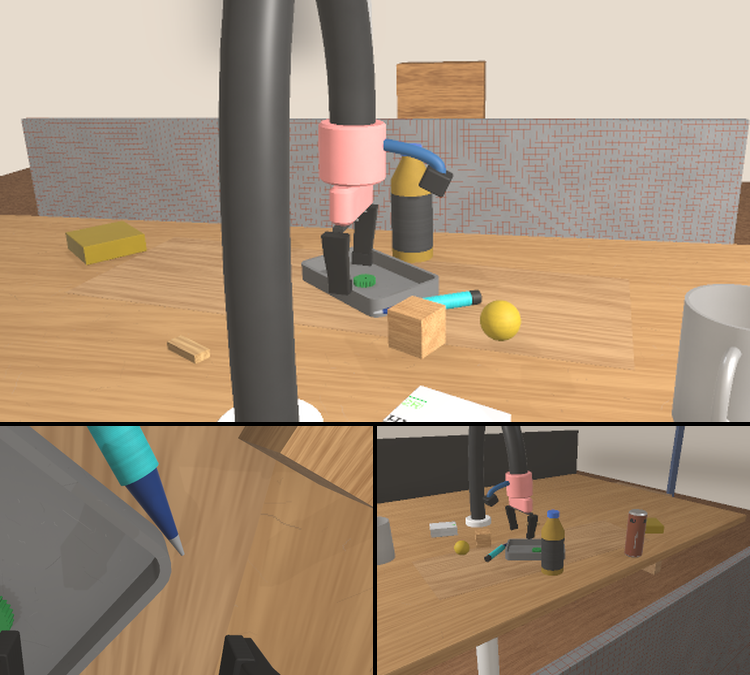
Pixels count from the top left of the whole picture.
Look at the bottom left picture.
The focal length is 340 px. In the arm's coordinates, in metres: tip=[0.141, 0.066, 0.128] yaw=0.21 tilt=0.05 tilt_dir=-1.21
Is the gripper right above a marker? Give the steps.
Marker: at (131, 459)
Spot straight below the gripper: (123, 604)
Error right in the picture ~ 0.002 m
Error up in the picture ~ 0.074 m
Picture right, in the arm's axes = (cos(yaw), sin(yaw)) = (cos(0.21), sin(0.21)) = (0.978, 0.208)
Picture up, in the arm's axes = (-sin(yaw), cos(yaw)) = (-0.208, 0.978)
Move = error right * picture right + error up * picture up = 0.002 * (0.978, 0.208) + 0.074 * (-0.208, 0.978) = (-0.013, 0.073) m
Goal = tip + move = (0.141, 0.066) + (-0.013, 0.073) = (0.128, 0.139) m
Distance to move = sqrt((-0.013)**2 + 0.073**2) = 0.074 m
Lined up (within 0.02 m)? 0.074 >= 0.02, so no
